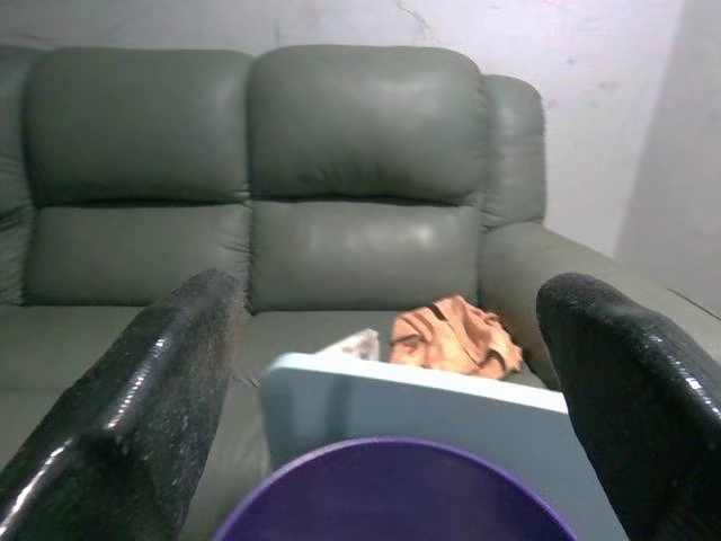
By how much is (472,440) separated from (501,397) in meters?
0.06

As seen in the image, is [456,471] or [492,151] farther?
[492,151]

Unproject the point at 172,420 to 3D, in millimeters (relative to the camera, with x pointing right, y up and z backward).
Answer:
(-27, -23, -66)

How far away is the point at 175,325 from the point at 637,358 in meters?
0.07

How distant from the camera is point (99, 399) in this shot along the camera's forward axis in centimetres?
5.9

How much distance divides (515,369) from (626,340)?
76.9 cm

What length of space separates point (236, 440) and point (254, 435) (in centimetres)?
2.5

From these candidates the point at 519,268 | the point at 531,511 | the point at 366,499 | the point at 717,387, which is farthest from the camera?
the point at 519,268

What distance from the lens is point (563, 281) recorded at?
0.321 ft

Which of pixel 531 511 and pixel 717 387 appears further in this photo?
pixel 531 511

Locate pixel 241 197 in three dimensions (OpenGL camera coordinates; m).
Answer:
(-0.267, 0.153, -1.052)

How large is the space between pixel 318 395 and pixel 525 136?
861mm

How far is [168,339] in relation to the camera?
0.07 metres

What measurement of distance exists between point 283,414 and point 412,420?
0.451 feet

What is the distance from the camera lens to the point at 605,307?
0.258ft

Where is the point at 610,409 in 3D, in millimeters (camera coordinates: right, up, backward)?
(41, -24, -75)

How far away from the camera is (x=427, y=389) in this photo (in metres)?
0.43

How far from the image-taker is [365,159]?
38.90 inches

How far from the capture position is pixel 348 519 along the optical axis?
1.473 ft

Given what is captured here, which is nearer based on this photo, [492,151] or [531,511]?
[531,511]

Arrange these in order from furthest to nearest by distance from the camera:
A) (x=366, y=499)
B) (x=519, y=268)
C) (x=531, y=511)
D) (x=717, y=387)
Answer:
(x=519, y=268) > (x=366, y=499) > (x=531, y=511) > (x=717, y=387)

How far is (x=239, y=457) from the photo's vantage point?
62.1cm

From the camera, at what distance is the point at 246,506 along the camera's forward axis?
0.37m
